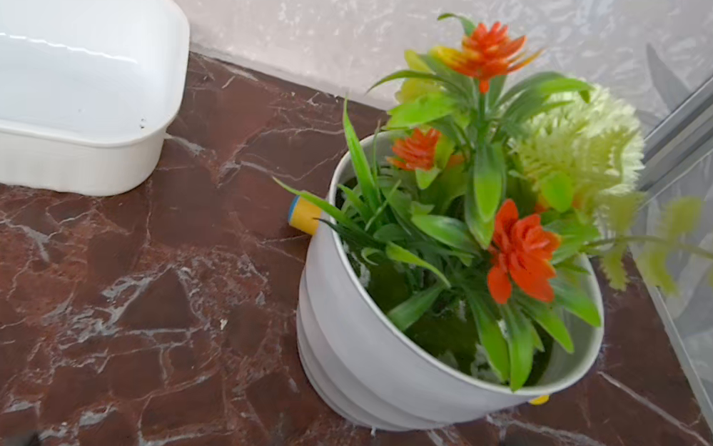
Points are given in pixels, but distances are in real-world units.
| range the point at column 16, row 192 to the point at column 562, row 96 | 30.4 cm. |
| more distant of the point at column 562, row 96 / the point at column 431, row 111 | The point at column 562, row 96. |
| the point at column 16, row 192 camera distance | 27.5 cm. |
| the point at column 621, row 135 z distance from camera | 18.9 cm. |
| the point at column 519, row 422 observed depth | 33.6 cm. |
| farther item, the point at column 189, row 281 vs the point at column 194, row 34 | The point at column 194, row 34. |
| true distance the point at column 189, row 281 to the point at column 194, row 34 | 26.5 cm. |
